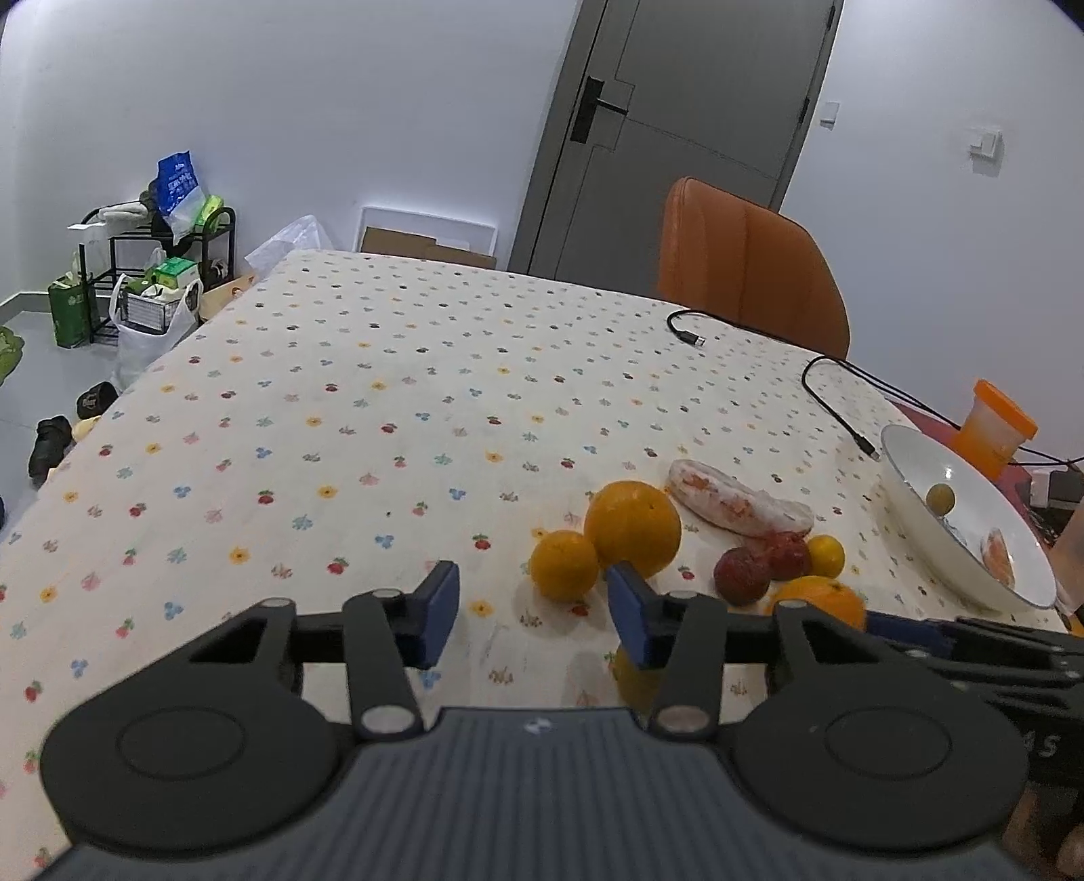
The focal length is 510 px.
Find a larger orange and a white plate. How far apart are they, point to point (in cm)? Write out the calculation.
Larger orange: at (630, 521), depth ≈ 18.5 cm
White plate: at (916, 463), depth ≈ 34.7 cm
Difference in the image plane ≈ 29.3 cm
Depth difference = 34.7 - 18.5 = 16.2 cm
Straight-line distance = √(difference in the image plane² + depth difference²) = √(29.3² + 16.2²) = 33.5 cm
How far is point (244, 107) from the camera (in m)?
1.167
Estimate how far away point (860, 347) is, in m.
1.172
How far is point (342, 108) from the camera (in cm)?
124.7
